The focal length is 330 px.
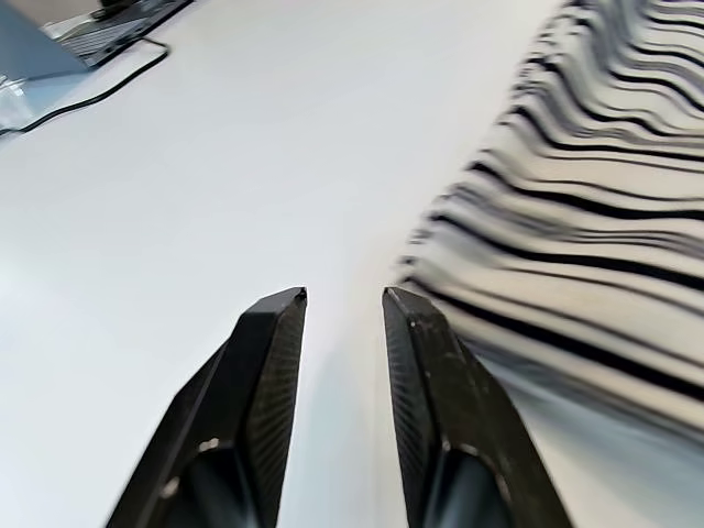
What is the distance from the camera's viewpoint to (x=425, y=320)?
0.236 feet

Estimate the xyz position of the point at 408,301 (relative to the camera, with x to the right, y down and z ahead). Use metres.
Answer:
(0.013, 0.005, 0.082)

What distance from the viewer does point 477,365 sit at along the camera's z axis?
6.4 cm

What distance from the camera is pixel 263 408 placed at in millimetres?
60

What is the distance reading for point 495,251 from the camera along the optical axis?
12.1 cm

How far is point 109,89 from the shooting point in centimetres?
36.3

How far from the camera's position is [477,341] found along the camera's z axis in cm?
10.0

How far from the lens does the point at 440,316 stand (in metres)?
0.074

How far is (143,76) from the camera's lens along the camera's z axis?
1.180ft

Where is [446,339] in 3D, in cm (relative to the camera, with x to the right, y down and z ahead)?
(1.9, 1.1, 6.7)

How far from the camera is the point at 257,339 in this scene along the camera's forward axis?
66mm

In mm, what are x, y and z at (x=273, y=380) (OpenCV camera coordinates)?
(-16, 19, 66)
